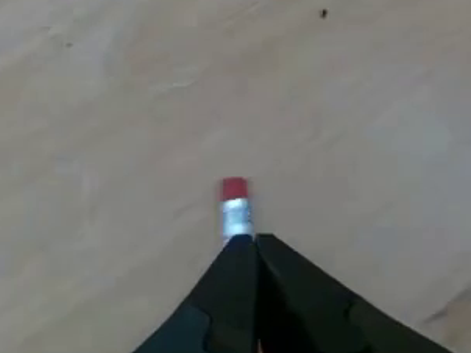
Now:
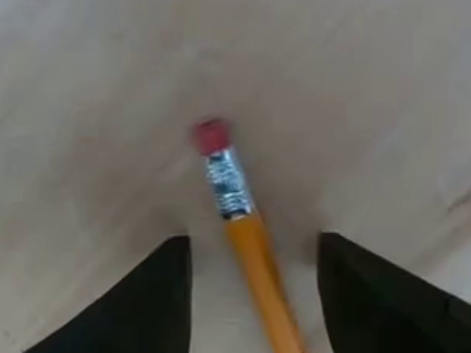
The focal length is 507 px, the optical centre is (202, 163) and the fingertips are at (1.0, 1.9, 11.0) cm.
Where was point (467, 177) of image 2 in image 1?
[443, 288]
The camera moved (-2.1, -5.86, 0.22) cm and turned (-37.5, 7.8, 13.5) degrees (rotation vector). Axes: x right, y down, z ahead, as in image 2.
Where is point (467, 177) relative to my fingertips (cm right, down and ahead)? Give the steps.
Match in image 1: (443, 288)
Lens distortion: small
With the camera's turn undone = (443, 288) rotated by (37.5, -7.8, -13.5) degrees = (361, -111)
Parallax in y = -111 - 177 = -288 px
Pixels from centre = -111 - 163 = -274 px
Depth = (focal length * move down - pixels from centre * move ahead) / parallax = (507 * (-5.86) - (-274) * 0.22) / (-288) = (-2971.02 - (-60.28)) / (-288) = -2910.74 / (-288) = 10.1 cm
Right of the camera = (x - centre x) * depth / focal length = (467 - 202) * 10.1 / 507 = 5.3 cm
Down from the camera = (y - centre y) * depth / focal length = (177 - 163) * 10.1 / 507 = 0.3 cm
From the fingertips = (right, down, depth) - fingertips = (5.3, 0.3, 10.1) - (1.0, 1.9, 11.0) = (4.3, -1.6, -0.9) cm
If I closed now, would that point be between the fingertips? no
